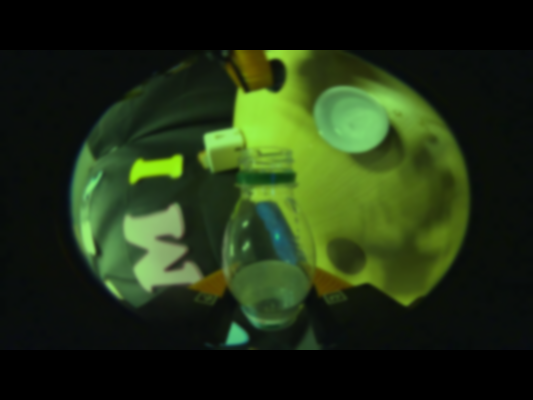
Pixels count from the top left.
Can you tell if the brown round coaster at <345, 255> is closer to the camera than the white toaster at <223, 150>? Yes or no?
Yes
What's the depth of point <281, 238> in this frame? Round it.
3 inches
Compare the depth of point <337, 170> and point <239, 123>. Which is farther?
Point <239, 123>
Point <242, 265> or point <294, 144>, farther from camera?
Point <294, 144>
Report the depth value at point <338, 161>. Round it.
6 inches
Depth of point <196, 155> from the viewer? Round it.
21 inches
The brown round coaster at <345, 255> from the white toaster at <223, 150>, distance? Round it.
20 inches
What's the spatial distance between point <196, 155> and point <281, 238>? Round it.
25 inches
